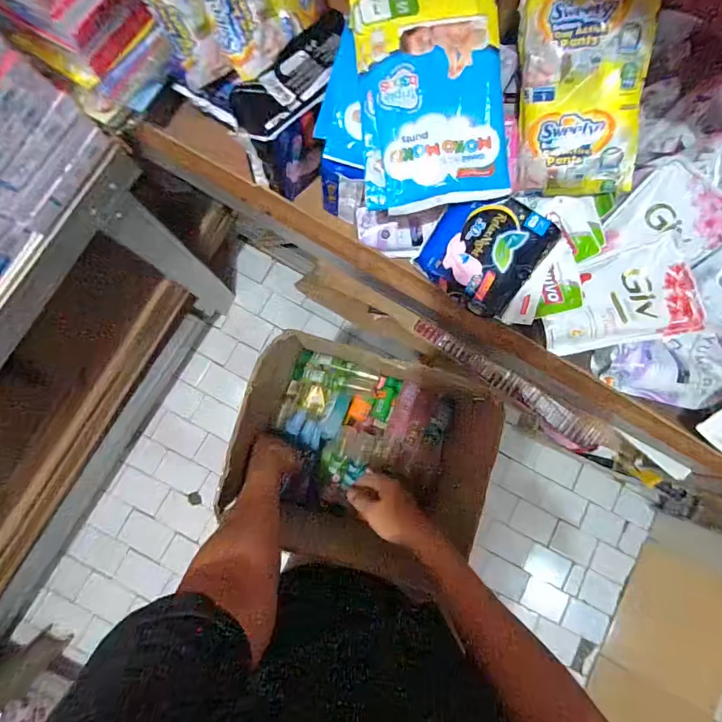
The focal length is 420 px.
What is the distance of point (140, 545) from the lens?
1.317 m

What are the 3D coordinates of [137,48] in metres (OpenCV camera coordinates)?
(-0.286, -0.400, 0.528)

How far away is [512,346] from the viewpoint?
2.329 feet

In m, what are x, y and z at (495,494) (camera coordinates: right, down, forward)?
(0.433, 0.427, 1.343)

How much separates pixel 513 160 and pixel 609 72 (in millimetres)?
129

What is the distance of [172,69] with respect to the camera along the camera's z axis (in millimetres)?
552

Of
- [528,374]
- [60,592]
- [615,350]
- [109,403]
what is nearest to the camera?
[615,350]

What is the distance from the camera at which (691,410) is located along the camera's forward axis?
0.583 metres

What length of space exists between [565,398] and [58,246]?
0.812m

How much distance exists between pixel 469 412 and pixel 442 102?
1.741 ft

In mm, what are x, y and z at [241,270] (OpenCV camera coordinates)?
(-380, -292, 1341)

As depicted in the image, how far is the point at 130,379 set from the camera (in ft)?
3.669

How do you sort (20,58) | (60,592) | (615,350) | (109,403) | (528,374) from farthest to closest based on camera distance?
(60,592), (109,403), (528,374), (615,350), (20,58)

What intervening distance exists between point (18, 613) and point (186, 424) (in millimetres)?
626

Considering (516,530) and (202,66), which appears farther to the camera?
(516,530)

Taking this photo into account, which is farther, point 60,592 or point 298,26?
point 60,592

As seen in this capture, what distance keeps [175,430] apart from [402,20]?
48.61 inches

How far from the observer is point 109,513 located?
1.280 m

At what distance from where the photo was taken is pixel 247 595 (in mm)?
400

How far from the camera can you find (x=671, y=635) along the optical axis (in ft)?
5.687

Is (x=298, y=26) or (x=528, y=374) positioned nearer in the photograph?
(x=298, y=26)

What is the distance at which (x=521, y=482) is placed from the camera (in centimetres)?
133.2

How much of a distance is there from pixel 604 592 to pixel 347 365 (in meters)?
1.165
